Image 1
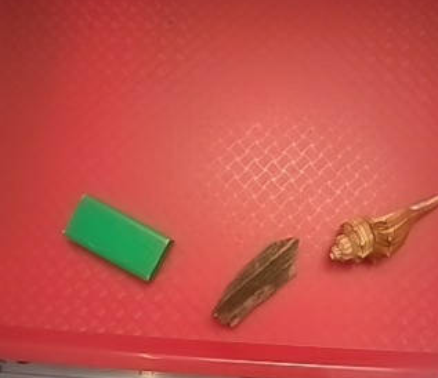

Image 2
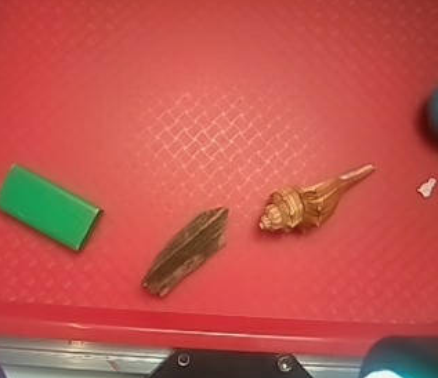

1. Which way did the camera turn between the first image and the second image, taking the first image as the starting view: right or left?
Right.
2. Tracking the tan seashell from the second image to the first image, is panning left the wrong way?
Yes.
